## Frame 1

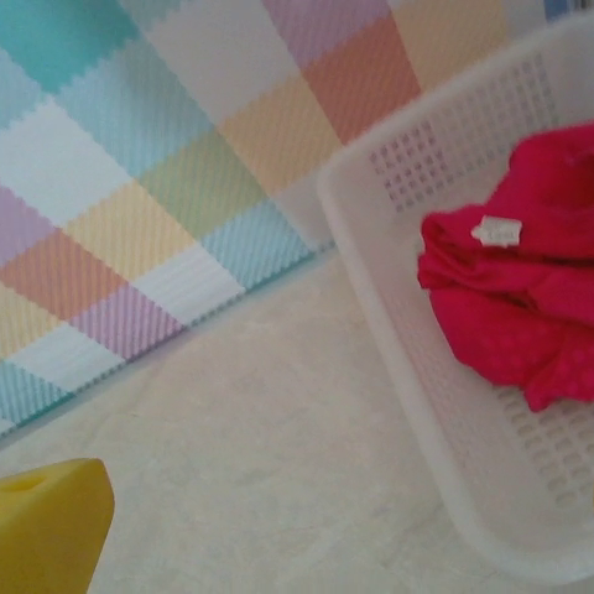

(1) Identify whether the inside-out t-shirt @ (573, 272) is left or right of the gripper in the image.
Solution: I'm going with right.
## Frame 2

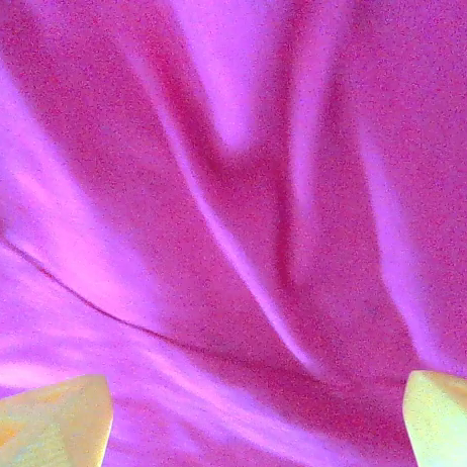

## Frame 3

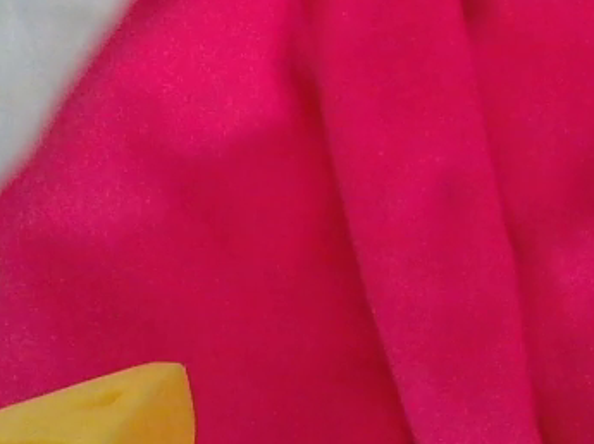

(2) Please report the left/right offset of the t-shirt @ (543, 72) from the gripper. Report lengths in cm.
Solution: Roughly 5 cm to the right.
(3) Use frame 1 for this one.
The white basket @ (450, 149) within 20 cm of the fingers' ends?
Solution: no
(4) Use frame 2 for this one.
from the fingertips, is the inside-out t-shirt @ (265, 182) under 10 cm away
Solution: yes
